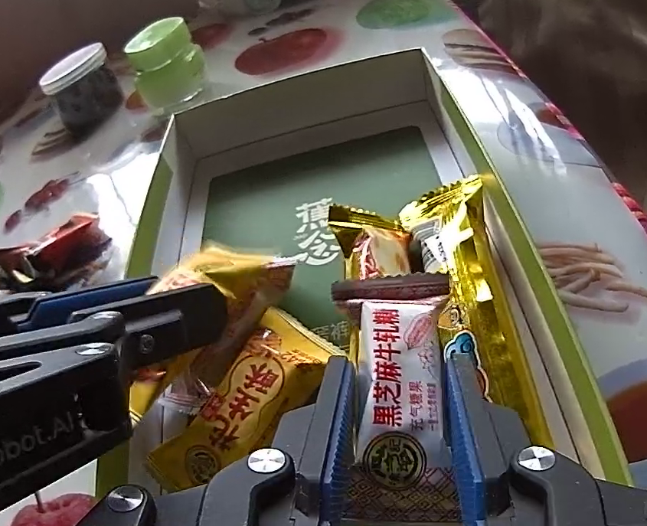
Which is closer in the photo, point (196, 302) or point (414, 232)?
point (196, 302)

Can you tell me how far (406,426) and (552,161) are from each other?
162mm

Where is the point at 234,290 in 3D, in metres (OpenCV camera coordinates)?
(-0.031, 0.010, 0.161)

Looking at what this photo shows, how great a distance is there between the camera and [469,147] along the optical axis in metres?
0.186

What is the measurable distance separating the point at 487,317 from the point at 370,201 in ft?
0.315

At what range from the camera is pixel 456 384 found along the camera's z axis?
10.2 cm

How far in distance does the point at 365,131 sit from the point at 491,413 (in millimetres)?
190

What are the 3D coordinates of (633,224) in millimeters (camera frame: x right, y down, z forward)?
(130, -16, 168)

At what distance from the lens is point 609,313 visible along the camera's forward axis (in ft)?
0.481

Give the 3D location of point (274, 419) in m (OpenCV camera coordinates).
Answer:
(-0.017, 0.050, 0.144)

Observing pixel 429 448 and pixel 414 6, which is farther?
pixel 414 6

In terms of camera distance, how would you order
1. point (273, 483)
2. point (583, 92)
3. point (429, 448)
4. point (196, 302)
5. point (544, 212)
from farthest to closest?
point (583, 92)
point (544, 212)
point (196, 302)
point (429, 448)
point (273, 483)

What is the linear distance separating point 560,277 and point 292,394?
107 millimetres

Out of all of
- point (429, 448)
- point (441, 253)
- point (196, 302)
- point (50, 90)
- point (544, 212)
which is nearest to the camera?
point (429, 448)

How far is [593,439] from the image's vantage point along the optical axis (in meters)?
0.103

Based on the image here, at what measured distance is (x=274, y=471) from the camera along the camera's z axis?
7.8 cm

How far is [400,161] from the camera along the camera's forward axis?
22.7cm

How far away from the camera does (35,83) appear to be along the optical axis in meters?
0.587

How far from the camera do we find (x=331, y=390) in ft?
0.344

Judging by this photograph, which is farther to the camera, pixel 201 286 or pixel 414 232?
pixel 414 232

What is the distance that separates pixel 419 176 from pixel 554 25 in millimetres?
409

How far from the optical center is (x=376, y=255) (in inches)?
6.31

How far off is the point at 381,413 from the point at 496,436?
0.028 m
